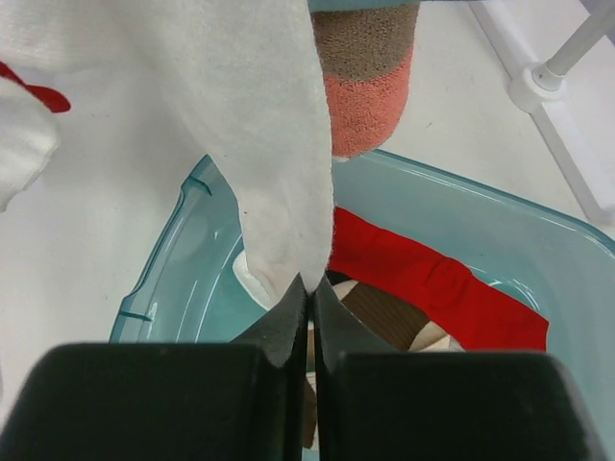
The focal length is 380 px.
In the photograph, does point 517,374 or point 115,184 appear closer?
point 517,374

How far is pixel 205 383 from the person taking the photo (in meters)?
0.033

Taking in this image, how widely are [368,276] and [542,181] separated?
25.2cm

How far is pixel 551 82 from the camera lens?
1.397ft

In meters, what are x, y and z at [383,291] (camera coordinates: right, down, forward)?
(0.056, 0.047, 0.299)

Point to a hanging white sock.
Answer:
(259, 144)

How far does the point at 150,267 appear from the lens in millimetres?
242

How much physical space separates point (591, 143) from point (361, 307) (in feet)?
1.235

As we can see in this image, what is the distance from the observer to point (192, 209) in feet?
0.868

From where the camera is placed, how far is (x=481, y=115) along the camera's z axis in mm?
440

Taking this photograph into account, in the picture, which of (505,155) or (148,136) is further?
(505,155)

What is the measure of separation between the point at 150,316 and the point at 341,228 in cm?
17.6

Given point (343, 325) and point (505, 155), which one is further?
point (505, 155)

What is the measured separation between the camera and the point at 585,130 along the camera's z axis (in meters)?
0.454

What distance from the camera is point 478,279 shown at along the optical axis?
34.2 centimetres

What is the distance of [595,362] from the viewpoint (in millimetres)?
315

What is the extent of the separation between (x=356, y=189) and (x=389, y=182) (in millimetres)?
32

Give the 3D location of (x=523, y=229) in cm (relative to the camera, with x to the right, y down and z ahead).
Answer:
(17.5, -0.2, 31.1)

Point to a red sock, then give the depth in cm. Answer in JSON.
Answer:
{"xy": [423, 283], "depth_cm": 31.4}
